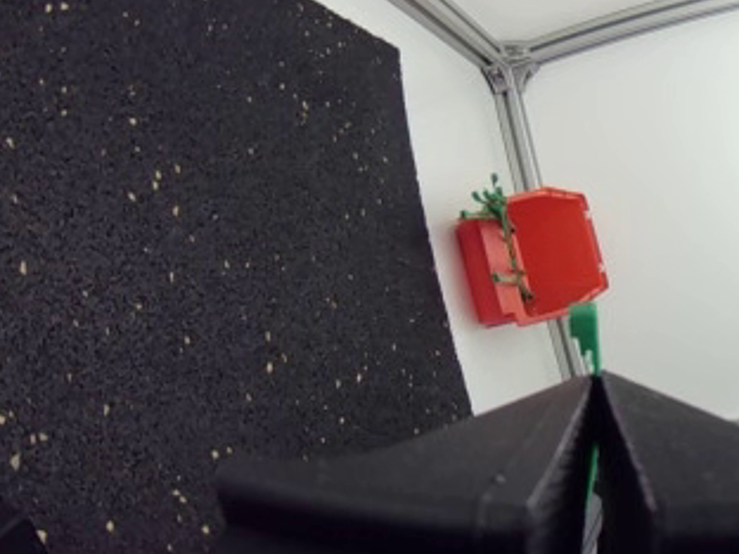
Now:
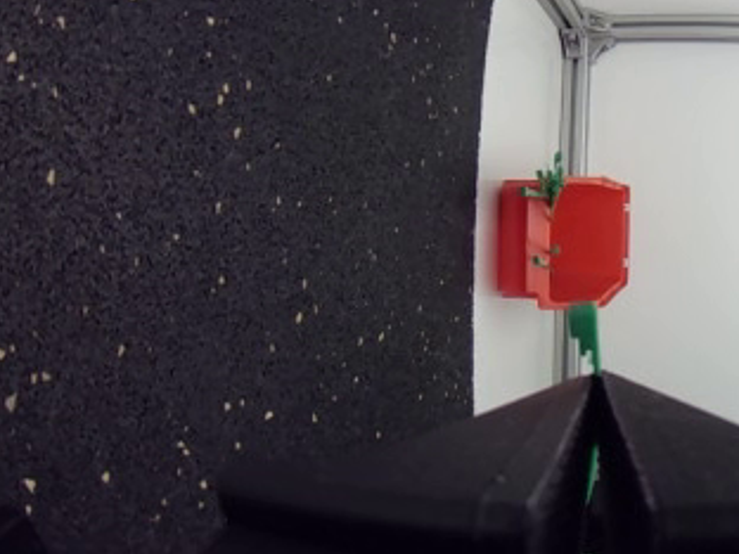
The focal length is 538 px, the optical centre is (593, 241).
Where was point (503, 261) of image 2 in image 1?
[476, 293]
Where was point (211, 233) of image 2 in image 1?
[170, 300]
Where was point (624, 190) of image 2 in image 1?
[578, 198]
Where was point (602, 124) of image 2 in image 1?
[545, 146]
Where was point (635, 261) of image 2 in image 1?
[615, 265]
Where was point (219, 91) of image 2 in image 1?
[152, 178]
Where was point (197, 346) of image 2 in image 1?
[176, 401]
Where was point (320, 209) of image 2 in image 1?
[269, 267]
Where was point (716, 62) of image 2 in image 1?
[637, 55]
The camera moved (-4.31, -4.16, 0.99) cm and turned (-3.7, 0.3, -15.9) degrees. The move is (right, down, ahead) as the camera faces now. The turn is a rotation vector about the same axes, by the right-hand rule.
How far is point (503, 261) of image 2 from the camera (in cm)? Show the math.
In image 1: (476, 293)
Lens distortion: small
Without the rotation = (476, 293) rotated by (3.7, -0.3, 15.9) degrees = (468, 224)
Disparity in y = 224 - 261 = -37 px
Pixels from centre = 224 - 241 = -17 px
Depth = (focal length · move down - pixels from centre · move ahead) / disparity = (538 · (-4.16) - (-17) · 0.99) / (-37) = (-2238.08 - (-16.83)) / (-37) = -2221.25 / (-37) = 60.0 cm
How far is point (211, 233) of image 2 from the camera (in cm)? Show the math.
In image 1: (170, 300)
Lens distortion: too large to triangulate
Depth ≈ 20.7 cm
